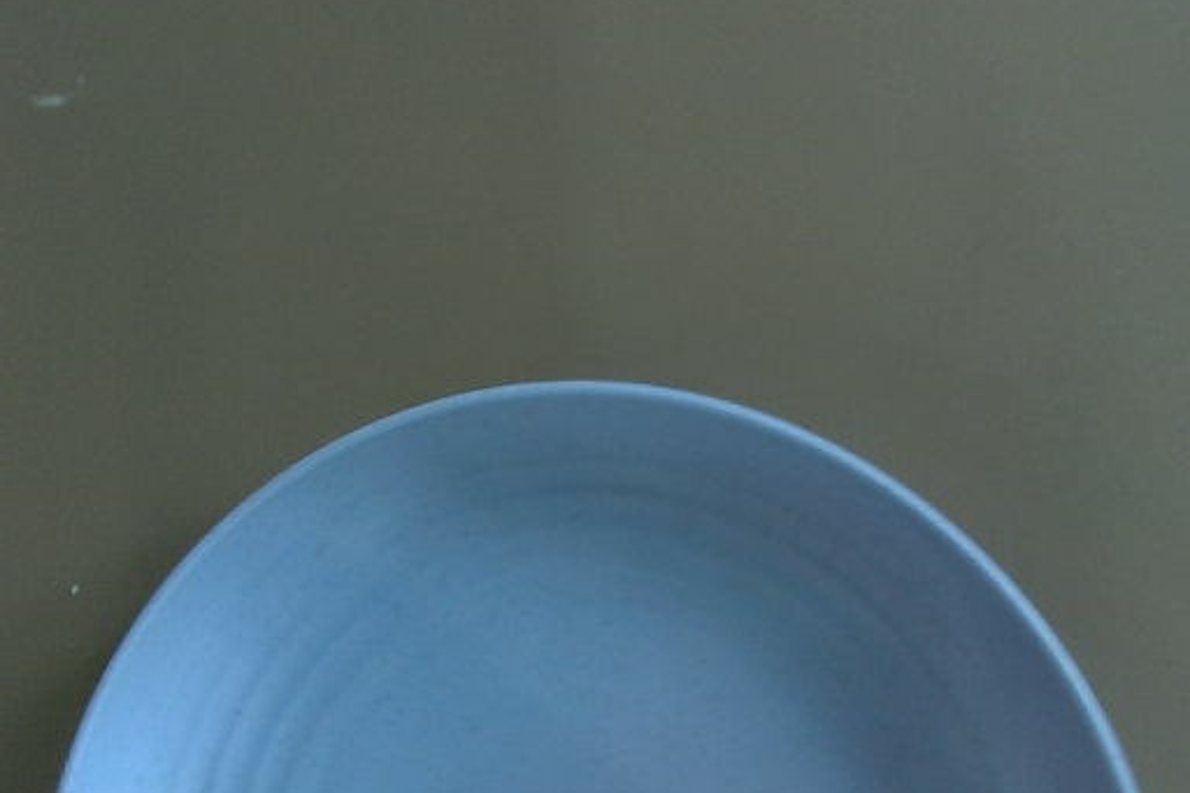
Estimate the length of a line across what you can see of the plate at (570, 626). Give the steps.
Actual span ≈ 20.4 cm
Edges: (105, 676), (1081, 676)
Span in the image = 1081 − 105 = 976 px
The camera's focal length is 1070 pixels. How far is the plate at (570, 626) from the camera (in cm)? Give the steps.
Distance from the camera = focal length × actual span / span in the image = 1070 × 20.4 / 976 = 22.4 cm
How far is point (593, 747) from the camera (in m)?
0.243
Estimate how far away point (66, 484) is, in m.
0.280
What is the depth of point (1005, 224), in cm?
24.2
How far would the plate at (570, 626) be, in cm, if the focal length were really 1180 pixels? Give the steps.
Distance from the camera = focal length × actual span / span in the image = 1180 × 20.4 / 976 = 24.7 cm
